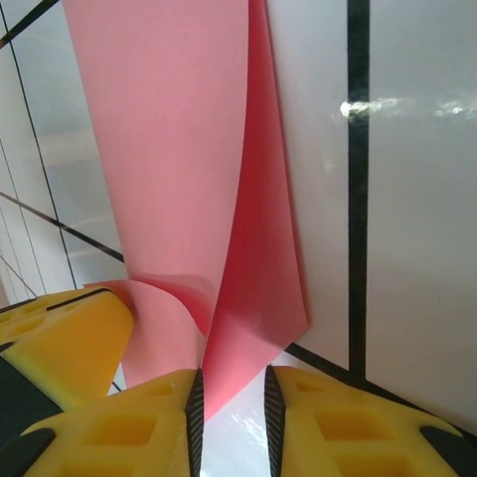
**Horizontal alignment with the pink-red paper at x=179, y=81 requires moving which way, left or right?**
Left.

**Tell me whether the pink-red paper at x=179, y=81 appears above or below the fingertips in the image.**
Above.

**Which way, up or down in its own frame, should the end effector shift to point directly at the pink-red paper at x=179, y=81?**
Up.

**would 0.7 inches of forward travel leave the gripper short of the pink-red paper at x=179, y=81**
yes

